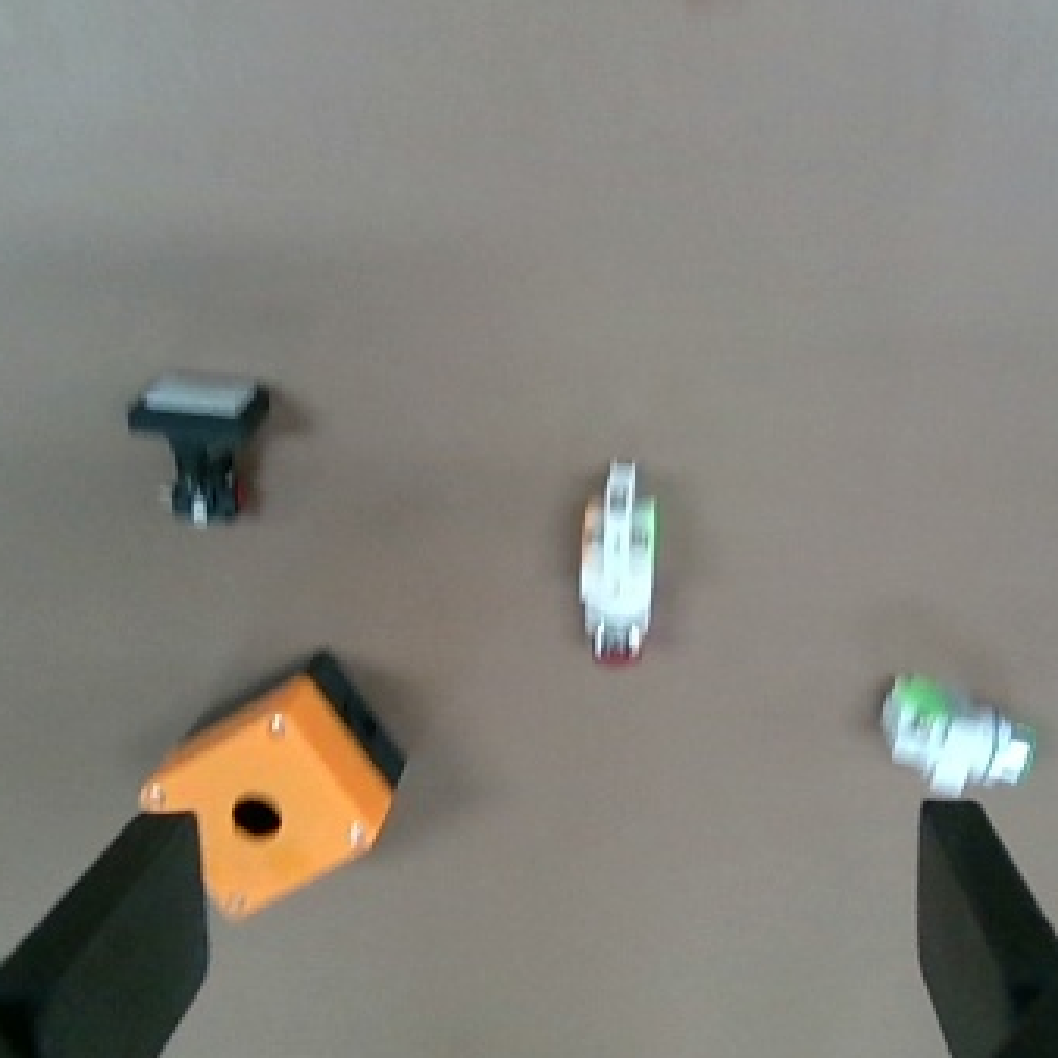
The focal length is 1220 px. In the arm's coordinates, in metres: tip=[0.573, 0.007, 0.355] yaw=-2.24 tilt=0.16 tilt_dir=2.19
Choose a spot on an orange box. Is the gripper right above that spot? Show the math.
Orange box: pixel (273, 784)
Going straight down, the gripper lands at: (657, 317)
Gap right in the picture: about -0.162 m
Gap up in the picture: about -0.183 m
Picture right, in the arm's axes = (cos(yaw), sin(yaw)) = (cos(-2.24), sin(-2.24)) = (-0.620, -0.784)
Picture up, in the arm's axes = (-sin(yaw), cos(yaw)) = (0.784, -0.620)
Move = gap right * picture right + gap up * picture up = -0.162 * (-0.620, -0.784) + (-0.183) * (0.784, -0.620) = (-0.043, 0.240) m
Goal = tip + move = (0.573, 0.007) + (-0.043, 0.240) = (0.530, 0.247) m
Length of the move = sqrt((-0.043)^2 + 0.240^2) = 0.244 m
Lined up (within 0.02 m)? 0.244 >= 0.02, so no
